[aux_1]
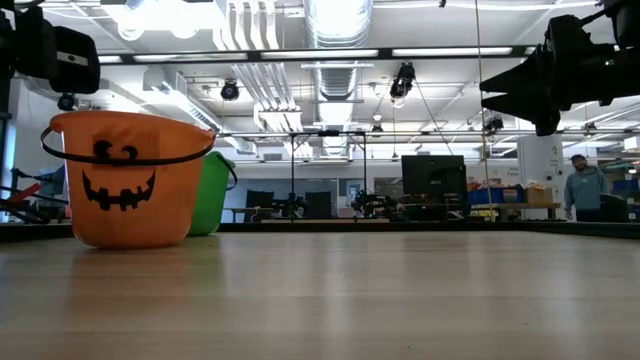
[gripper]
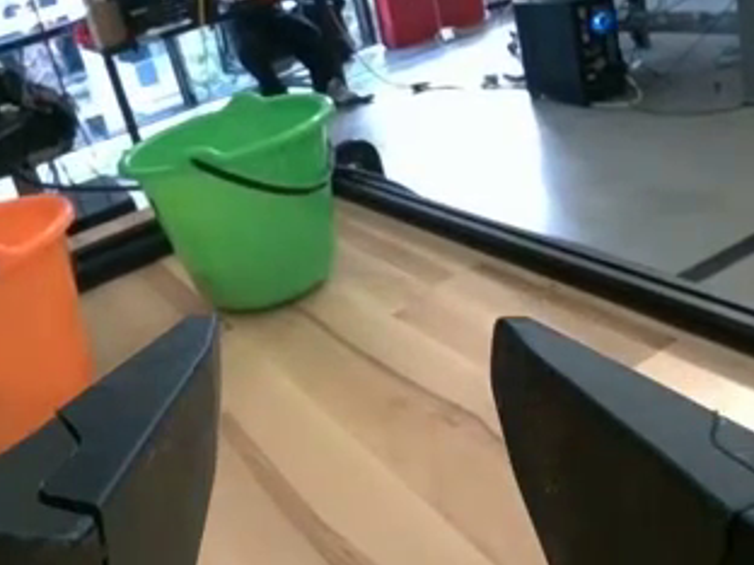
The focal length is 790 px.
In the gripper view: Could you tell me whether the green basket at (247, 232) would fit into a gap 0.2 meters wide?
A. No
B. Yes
B. Yes
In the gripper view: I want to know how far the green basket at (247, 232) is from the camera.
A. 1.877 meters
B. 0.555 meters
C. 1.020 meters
B. 0.555 meters
